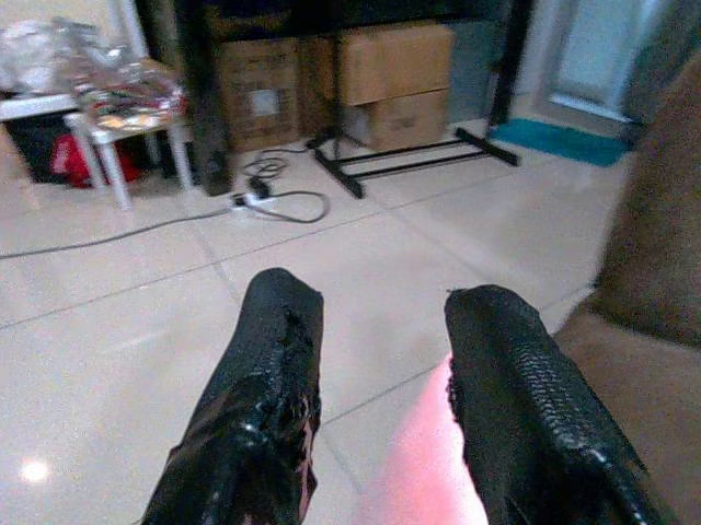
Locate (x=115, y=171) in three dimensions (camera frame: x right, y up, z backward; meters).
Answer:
(-0.685, 0.245, -1.289)

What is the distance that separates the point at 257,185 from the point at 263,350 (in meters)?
1.30

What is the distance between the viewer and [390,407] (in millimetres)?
807

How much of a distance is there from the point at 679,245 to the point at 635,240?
35mm

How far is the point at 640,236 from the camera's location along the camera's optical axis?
40.1 centimetres

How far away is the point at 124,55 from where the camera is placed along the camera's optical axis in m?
1.17

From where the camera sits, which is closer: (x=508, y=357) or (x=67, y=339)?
(x=508, y=357)

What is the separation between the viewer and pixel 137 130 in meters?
1.22

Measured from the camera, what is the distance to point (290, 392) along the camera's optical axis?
0.206 feet

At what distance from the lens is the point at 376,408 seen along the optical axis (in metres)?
0.81

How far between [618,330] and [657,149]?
178mm

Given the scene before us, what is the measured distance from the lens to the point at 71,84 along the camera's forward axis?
120.7 cm

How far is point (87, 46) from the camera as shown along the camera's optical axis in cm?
111.5

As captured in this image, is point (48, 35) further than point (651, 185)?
Yes

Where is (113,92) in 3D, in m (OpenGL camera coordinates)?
(-0.639, 0.437, -1.191)
